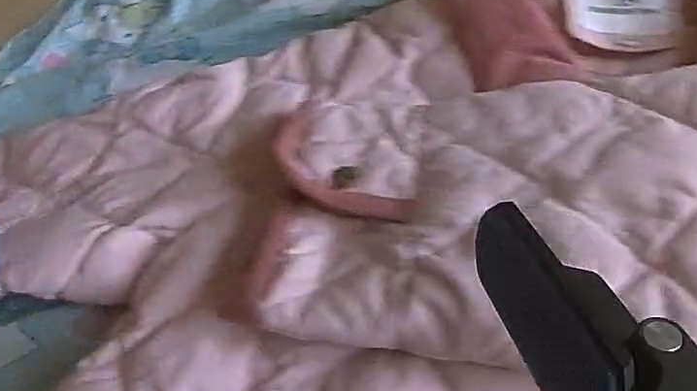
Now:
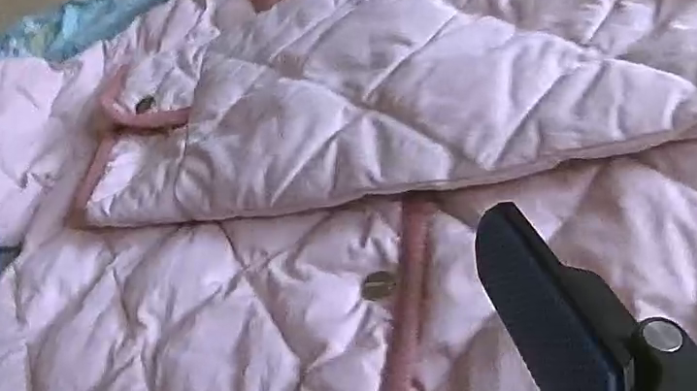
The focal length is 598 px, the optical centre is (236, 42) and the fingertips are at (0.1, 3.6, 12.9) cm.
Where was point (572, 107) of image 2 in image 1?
out of view
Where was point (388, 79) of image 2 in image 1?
[677, 237]
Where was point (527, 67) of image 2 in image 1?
out of view
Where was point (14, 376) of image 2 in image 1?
out of view
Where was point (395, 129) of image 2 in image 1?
[685, 302]
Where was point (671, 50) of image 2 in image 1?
out of view
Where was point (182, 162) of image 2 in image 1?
[410, 281]
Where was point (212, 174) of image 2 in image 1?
[460, 311]
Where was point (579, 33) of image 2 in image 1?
out of view
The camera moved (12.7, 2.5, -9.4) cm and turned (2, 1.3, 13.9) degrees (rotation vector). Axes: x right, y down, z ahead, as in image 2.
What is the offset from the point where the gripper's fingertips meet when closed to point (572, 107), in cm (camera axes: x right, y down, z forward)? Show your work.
In image 1: out of view, so can't triangulate
Estimated depth ≈ 22.8 cm
Right of the camera ≈ 14.5 cm
Down from the camera ≈ 2.8 cm
From the fingertips = (right, down, depth) − fingertips = (14.5, 2.8, 22.8) − (0.1, 3.6, 12.9) = (14.4, -0.8, 9.9) cm
Would closing now pinch that exact spot? no
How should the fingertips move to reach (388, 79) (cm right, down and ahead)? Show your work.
In image 1: (677, 237)
Lens distortion: too large to triangulate
Estimated depth ≈ 28.3 cm
Right of the camera ≈ 7.4 cm
Down from the camera ≈ 1.8 cm
From the fingertips = (right, down, depth) − fingertips = (7.4, 1.8, 28.3) − (0.1, 3.6, 12.9) = (7.3, -1.8, 15.4) cm
Would closing now pinch that exact spot? no
